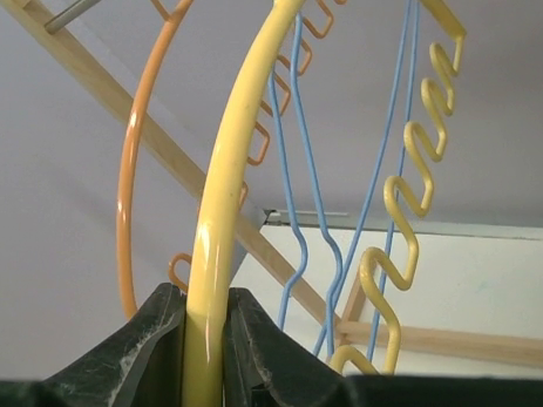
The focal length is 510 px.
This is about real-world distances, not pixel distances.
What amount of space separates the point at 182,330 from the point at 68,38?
394mm

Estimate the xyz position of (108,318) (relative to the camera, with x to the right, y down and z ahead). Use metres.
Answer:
(-0.272, 0.191, 0.809)

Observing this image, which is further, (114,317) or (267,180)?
(267,180)

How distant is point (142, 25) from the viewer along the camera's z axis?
0.726 meters

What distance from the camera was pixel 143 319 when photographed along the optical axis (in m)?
0.103

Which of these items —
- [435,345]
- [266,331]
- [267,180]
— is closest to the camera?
[266,331]

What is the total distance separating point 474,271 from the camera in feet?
2.284

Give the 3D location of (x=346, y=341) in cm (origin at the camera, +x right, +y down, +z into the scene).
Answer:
(10.3, 19.4, 71.6)

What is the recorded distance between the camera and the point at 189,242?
932 millimetres

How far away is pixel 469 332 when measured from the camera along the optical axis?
0.620 meters

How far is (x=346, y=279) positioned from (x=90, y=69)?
51.8 cm

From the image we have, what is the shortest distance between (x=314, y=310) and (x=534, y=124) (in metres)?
0.331

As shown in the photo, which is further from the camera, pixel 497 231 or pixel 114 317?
pixel 114 317

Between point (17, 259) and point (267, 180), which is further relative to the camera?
point (267, 180)

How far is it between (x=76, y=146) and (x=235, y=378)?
75.2 centimetres

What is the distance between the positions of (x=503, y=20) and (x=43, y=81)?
23.60 inches

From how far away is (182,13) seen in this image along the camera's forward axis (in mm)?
359

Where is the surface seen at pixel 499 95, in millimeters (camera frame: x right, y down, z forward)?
(239, -113, 573)

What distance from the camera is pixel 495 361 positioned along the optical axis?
23.72 inches

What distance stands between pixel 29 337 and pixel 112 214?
0.759ft

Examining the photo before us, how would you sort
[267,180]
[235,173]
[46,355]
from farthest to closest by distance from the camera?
[267,180]
[46,355]
[235,173]

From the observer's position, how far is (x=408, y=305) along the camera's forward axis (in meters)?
0.717

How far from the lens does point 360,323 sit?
2.335 ft
